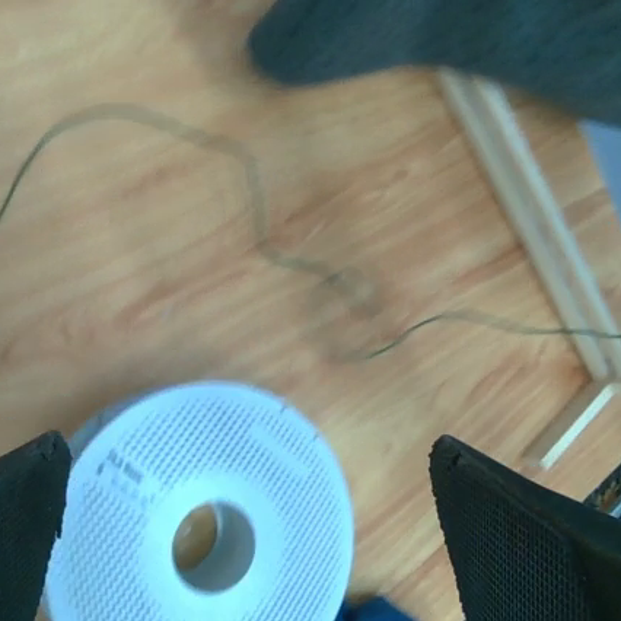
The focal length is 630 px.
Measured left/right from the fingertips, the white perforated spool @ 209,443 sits 26 mm left.
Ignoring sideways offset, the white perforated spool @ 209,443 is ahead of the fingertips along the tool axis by 123 mm.
